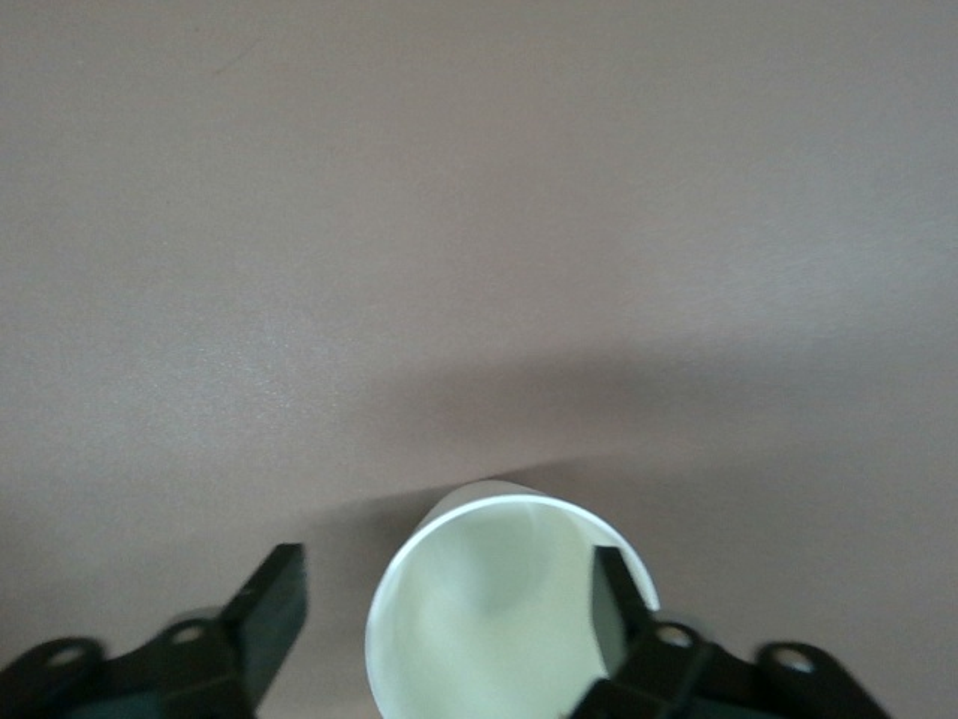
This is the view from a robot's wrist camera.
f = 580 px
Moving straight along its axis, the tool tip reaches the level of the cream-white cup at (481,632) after 2 inches.
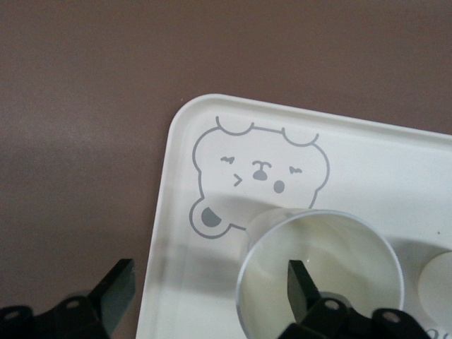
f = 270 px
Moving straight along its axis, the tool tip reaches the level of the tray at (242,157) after 2 inches.
